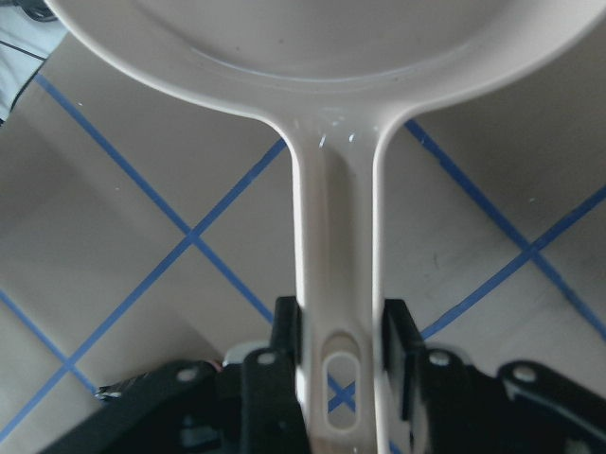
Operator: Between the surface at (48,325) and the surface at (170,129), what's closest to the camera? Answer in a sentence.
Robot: The surface at (170,129) is closer.
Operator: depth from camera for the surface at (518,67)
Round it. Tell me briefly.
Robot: 15 cm from the camera.
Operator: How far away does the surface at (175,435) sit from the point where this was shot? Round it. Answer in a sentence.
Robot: It's 10 cm away.
